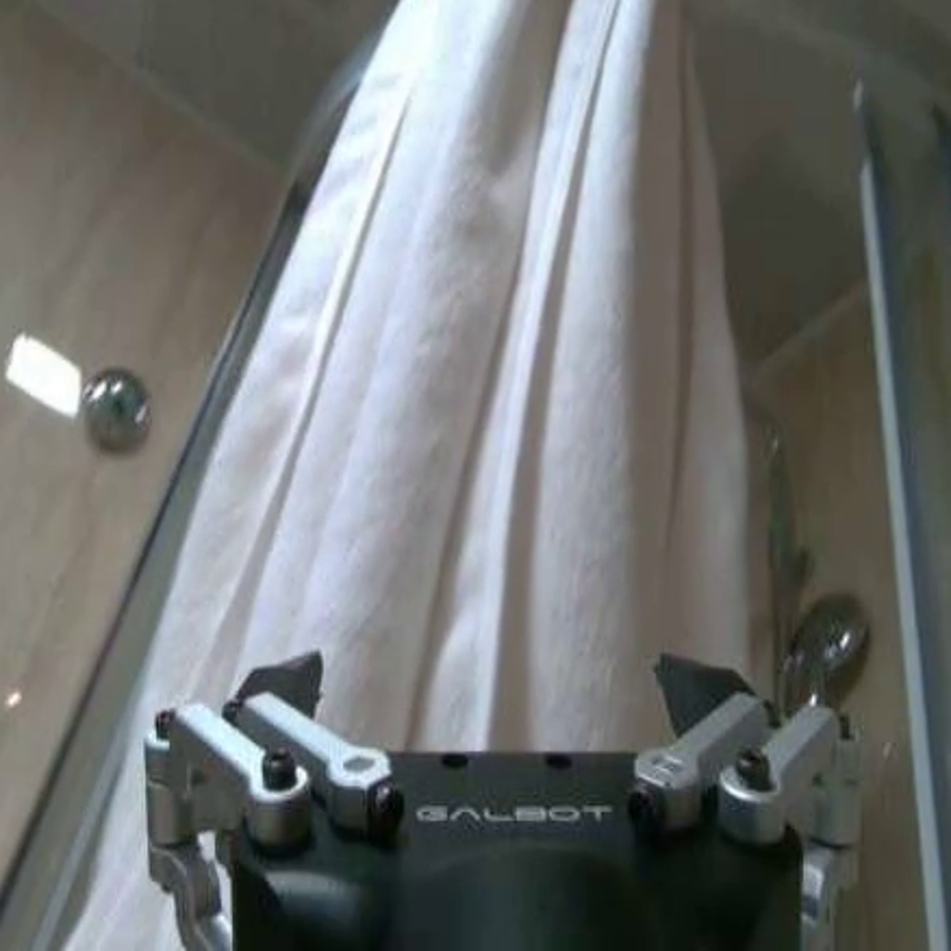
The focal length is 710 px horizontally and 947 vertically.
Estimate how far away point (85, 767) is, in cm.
53.4
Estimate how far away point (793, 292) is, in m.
1.196
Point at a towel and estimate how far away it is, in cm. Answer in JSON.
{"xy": [474, 489], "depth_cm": 29.5}
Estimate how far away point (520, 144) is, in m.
0.409
